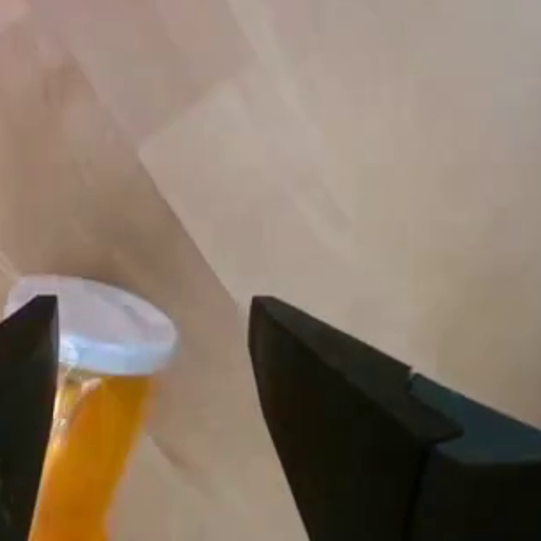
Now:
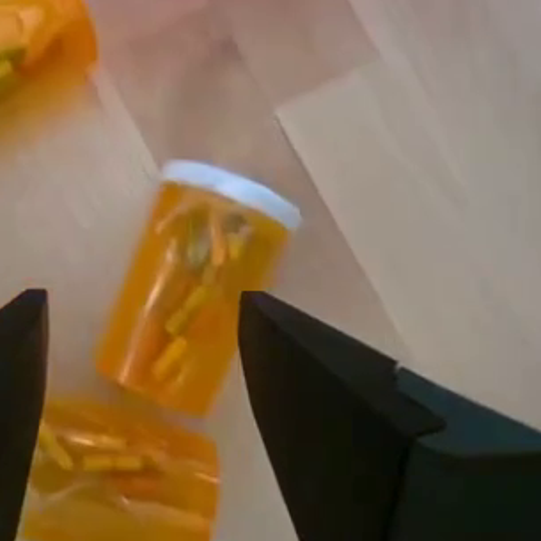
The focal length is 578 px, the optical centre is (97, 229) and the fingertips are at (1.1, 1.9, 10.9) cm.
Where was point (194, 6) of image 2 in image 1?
[10, 20]
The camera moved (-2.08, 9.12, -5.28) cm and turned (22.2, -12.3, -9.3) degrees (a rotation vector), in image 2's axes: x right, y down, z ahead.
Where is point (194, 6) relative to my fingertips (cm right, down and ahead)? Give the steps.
Match in image 1: (10, 20)
Lens distortion: small
Corrected for the turn = (10, 20) rotated by (-22.2, 12.3, 9.3) degrees = (152, 252)
Parallax in y = 252 - 6 = 246 px
Pixels from centre = 252 - 229 = 23 px
Depth = (focal length * move down - pixels from centre * move ahead) / parallax = (578 * 9.12 - 23 * (-5.28)) / 246 = (5271.36 - (-121.44)) / 246 = 5392.8 / 246 = 21.9 cm
Right of the camera = (x - centre x) * depth / focal length = (194 - 97) * 21.9 / 578 = 3.7 cm
Down from the camera = (y - centre y) * depth / focal length = (6 - 229) * 21.9 / 578 = -8.4 cm
From the fingertips = (right, down, depth) - fingertips = (3.7, -8.4, 21.9) - (1.1, 1.9, 10.9) = (2.6, -10.3, 11.0) cm
Would the fingertips close on that exact spot? no
